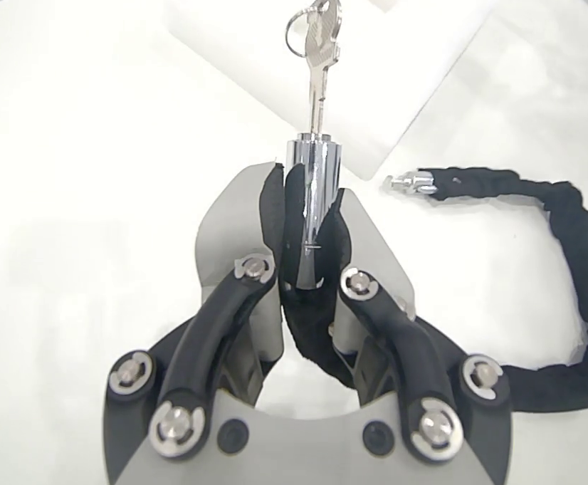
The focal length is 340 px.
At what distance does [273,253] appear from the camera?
8.8 cm

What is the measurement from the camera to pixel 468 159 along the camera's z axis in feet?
0.932

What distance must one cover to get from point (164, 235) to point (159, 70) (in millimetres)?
127

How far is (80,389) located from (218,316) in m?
0.139

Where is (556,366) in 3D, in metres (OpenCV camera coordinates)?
(0.180, 0.086, 0.231)

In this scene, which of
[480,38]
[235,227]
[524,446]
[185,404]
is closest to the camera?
[185,404]

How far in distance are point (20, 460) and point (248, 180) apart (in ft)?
0.550

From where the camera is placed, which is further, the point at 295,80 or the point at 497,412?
the point at 295,80

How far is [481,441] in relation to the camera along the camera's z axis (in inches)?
2.55

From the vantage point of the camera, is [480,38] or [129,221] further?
[480,38]

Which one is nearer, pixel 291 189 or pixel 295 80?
pixel 291 189

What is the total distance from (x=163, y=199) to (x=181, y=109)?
7.1cm

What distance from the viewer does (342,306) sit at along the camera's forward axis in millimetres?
84

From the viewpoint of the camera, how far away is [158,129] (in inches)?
8.81

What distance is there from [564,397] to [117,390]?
0.267m

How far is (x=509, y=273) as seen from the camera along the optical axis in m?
0.256

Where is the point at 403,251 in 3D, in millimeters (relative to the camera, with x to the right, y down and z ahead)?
(77, 6, 239)

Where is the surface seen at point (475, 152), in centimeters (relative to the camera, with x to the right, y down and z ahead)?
(16.2, -7.9, 28.8)

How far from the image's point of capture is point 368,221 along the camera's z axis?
10.5 centimetres

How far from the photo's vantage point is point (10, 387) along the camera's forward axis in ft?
0.541

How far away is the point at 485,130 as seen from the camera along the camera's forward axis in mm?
301

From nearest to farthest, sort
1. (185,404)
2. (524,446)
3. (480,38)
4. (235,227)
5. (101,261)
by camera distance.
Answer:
(185,404) → (235,227) → (101,261) → (524,446) → (480,38)

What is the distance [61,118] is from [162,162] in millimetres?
70
